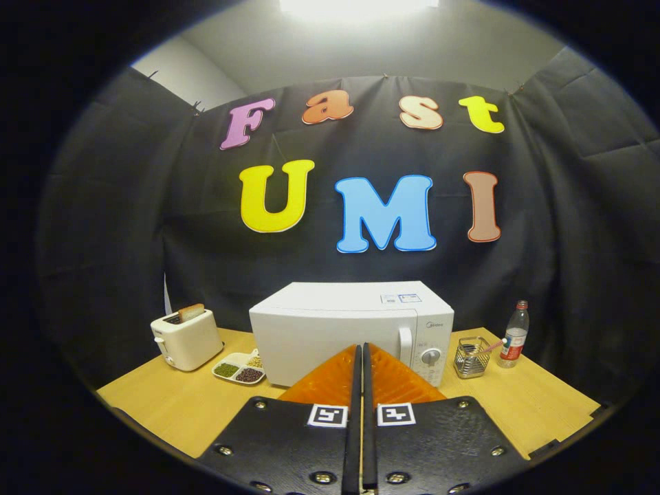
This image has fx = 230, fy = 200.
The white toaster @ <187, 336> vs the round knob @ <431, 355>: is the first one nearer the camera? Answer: No
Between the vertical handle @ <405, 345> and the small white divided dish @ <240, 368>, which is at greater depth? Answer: It's the small white divided dish.
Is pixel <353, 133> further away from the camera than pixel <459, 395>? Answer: Yes
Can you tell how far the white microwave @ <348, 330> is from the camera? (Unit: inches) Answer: Close to 14.8 inches.
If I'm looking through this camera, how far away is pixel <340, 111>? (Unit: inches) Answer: Close to 31.0 inches.
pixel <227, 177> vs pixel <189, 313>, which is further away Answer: I'd go with pixel <227, 177>.
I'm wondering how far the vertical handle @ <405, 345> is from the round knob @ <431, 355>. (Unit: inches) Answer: Estimated: 2.7 inches.
